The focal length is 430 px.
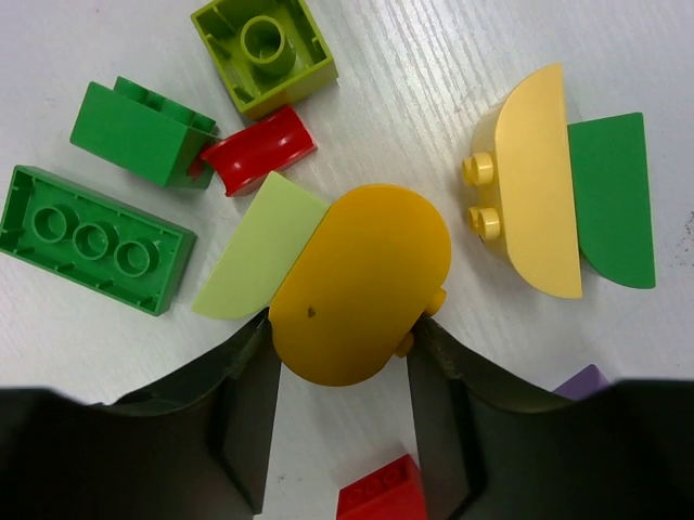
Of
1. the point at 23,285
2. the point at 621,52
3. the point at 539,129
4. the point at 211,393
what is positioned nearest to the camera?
the point at 211,393

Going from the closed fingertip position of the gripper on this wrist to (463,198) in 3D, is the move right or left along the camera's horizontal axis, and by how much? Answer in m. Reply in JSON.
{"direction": "right", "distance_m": 0.041}

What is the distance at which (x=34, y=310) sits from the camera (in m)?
0.164

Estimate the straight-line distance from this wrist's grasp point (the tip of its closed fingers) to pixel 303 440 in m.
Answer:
0.053

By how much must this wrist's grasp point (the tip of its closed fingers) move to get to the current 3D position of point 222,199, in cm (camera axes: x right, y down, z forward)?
(-4.3, -4.1, 0.2)

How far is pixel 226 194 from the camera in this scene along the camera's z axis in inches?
5.40

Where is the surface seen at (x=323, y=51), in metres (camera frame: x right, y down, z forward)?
(-0.005, -0.058, 0.119)

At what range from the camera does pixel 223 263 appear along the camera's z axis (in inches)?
4.80

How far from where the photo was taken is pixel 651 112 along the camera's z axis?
135 millimetres

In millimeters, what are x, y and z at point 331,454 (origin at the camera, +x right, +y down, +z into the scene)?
(-5, 75, 163)

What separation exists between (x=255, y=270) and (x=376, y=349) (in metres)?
0.041

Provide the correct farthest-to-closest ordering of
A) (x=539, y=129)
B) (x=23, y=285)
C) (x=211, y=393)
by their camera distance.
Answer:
(x=23, y=285) > (x=539, y=129) > (x=211, y=393)

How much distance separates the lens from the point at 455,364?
9.2cm

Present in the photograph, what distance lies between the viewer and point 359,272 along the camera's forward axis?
117 millimetres

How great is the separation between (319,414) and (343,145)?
0.324ft

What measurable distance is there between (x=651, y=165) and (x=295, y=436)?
15.6 centimetres

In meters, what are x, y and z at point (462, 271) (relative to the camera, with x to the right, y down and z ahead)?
(0.041, 0.005, 0.148)

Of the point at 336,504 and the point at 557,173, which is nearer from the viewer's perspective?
the point at 557,173

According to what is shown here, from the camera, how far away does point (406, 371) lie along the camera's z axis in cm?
15.5

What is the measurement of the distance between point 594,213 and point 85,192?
6.18 inches

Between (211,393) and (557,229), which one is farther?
(557,229)

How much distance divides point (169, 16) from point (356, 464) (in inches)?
6.84

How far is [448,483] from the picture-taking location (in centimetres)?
8.5

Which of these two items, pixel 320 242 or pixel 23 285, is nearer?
pixel 320 242

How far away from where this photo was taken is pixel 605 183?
11.1 cm

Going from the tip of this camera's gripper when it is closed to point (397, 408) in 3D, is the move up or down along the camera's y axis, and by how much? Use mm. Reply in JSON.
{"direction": "down", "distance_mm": 35}

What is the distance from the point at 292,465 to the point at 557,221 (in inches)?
5.10
